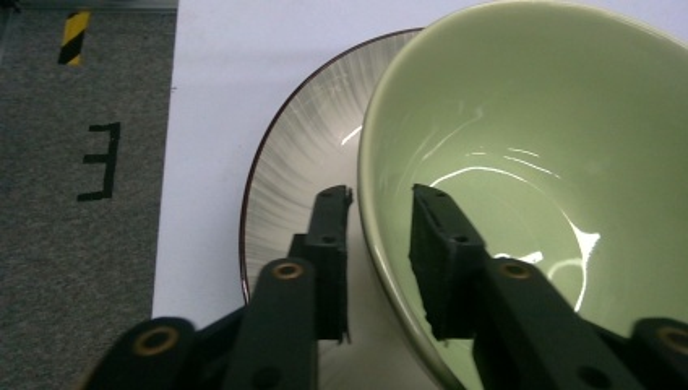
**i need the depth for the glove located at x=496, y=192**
no glove in view

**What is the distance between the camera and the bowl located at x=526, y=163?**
5.2 inches

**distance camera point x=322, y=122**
5.6 inches

